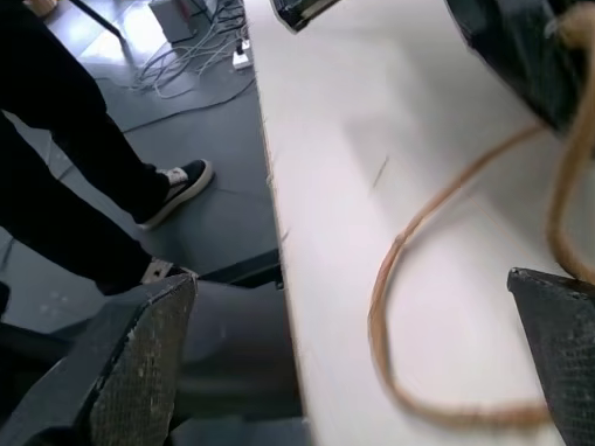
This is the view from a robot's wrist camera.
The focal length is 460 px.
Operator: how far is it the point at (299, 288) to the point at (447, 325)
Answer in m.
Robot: 0.049
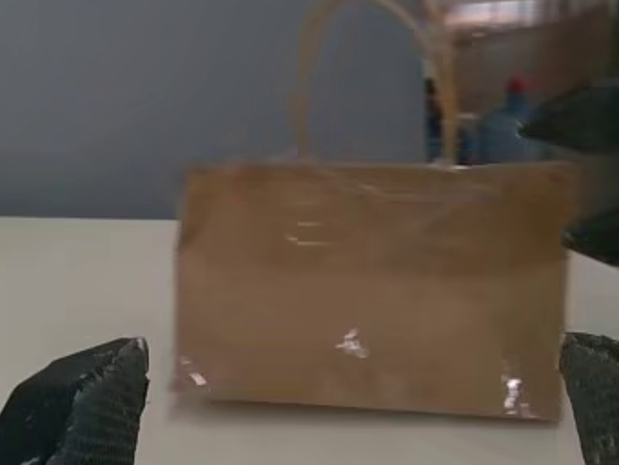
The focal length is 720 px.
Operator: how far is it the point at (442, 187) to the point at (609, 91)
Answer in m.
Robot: 0.110
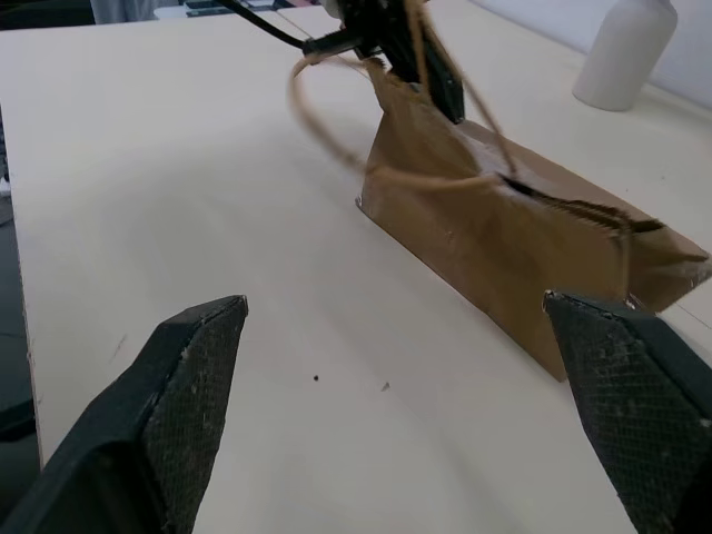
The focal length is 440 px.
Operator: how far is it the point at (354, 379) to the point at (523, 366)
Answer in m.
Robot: 0.104
